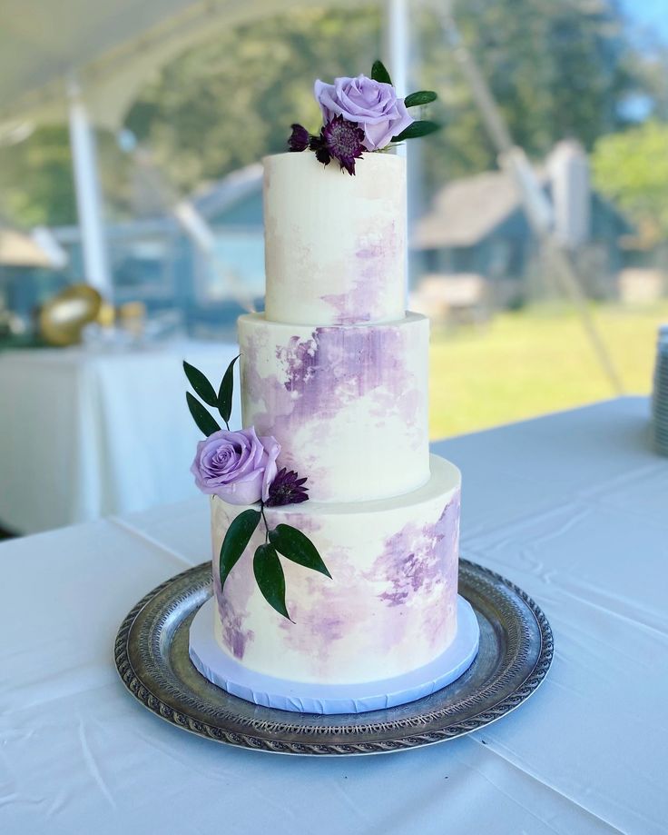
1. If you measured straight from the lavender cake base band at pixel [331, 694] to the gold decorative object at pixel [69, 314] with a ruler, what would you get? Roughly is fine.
Approx. 2.16 meters
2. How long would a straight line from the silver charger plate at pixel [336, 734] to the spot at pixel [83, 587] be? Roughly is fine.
Approx. 0.38 meters
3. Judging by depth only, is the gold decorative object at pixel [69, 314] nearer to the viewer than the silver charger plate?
No
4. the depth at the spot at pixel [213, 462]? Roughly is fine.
Approx. 0.85 meters
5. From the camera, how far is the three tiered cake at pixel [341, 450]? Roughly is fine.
Approx. 0.89 meters
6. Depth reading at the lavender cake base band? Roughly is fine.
Approx. 0.87 meters
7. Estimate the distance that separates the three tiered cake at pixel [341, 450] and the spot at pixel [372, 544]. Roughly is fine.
Approx. 0.08 meters
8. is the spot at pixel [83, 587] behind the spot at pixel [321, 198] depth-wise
Yes
